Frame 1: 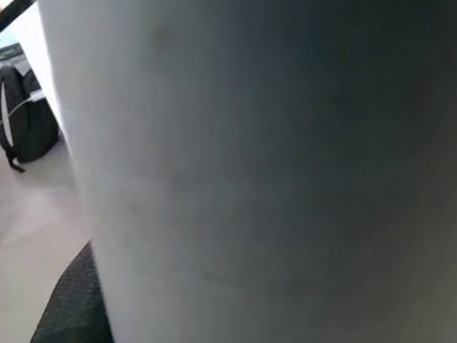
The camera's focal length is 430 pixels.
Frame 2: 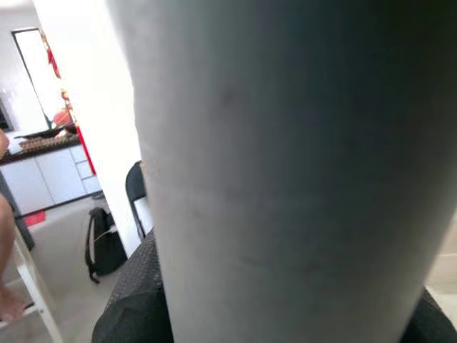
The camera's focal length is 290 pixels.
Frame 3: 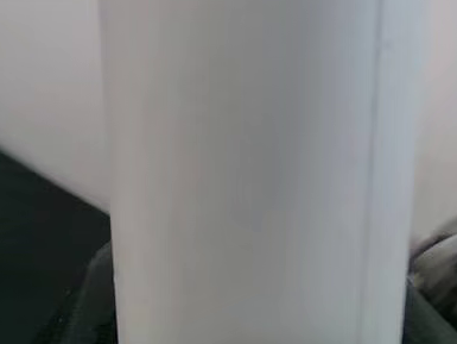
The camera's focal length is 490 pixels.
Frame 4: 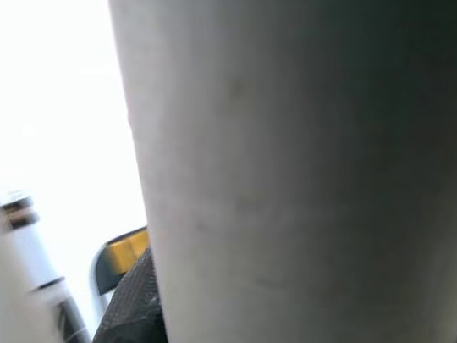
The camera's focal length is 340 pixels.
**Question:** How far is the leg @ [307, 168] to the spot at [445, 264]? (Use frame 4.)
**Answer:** 4.1 cm.

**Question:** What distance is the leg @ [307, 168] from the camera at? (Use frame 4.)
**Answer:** 6.3 cm.

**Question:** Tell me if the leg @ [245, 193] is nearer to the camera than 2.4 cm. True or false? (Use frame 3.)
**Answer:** False.

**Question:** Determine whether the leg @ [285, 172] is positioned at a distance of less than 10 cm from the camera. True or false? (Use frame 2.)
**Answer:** True.

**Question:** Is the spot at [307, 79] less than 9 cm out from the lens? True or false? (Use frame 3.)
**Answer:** True.

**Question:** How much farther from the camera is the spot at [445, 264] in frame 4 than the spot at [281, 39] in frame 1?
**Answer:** 3.1 cm.

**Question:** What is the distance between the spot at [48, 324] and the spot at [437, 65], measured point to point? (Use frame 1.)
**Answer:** 6.5 cm.

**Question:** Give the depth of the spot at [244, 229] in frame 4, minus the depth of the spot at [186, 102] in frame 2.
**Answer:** 2.3 cm.

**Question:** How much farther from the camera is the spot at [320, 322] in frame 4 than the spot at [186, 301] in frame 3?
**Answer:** 2.0 cm.

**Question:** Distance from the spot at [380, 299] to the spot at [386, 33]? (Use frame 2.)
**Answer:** 5.1 cm.

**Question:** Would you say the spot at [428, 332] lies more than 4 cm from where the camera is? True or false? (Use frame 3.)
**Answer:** True.

